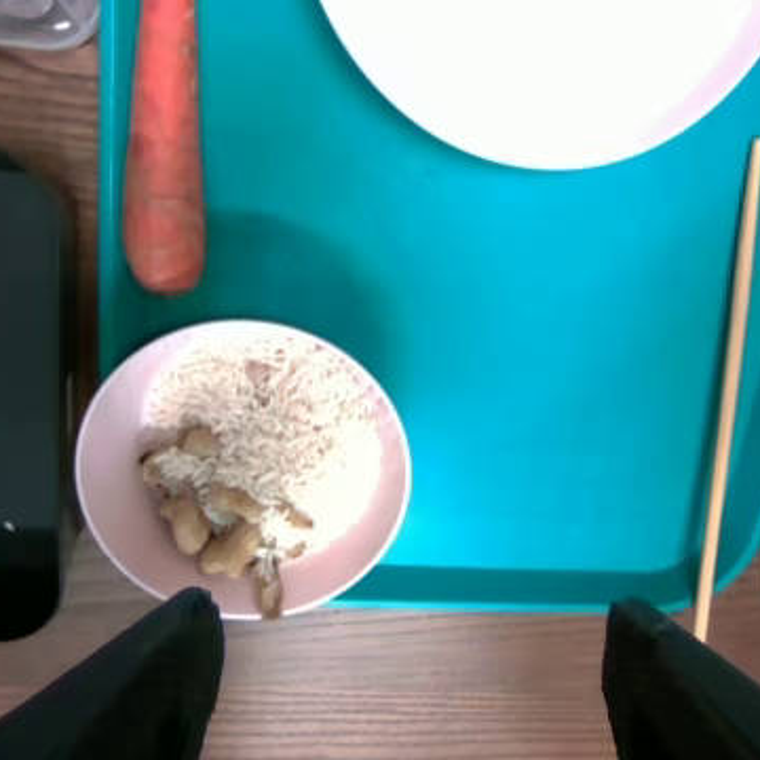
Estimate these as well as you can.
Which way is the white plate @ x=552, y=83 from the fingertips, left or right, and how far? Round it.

That's 5 centimeters right.

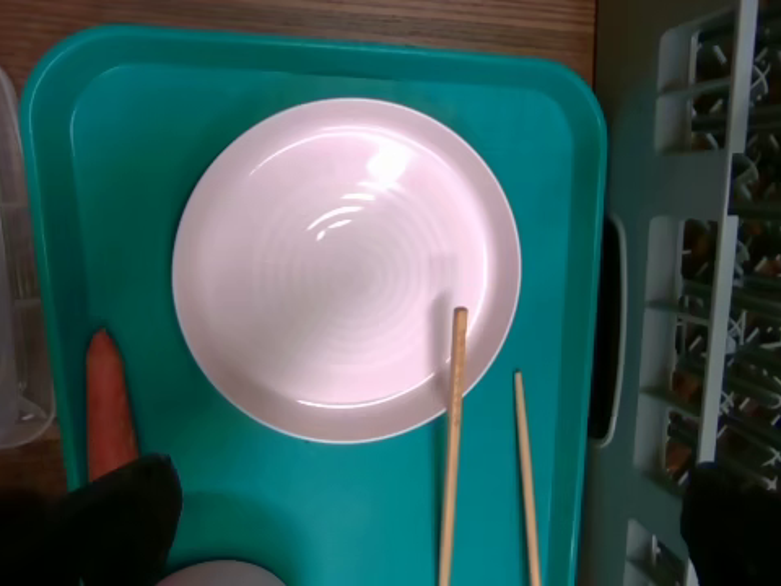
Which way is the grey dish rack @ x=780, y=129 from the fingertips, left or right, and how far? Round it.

That's 24 centimeters right.

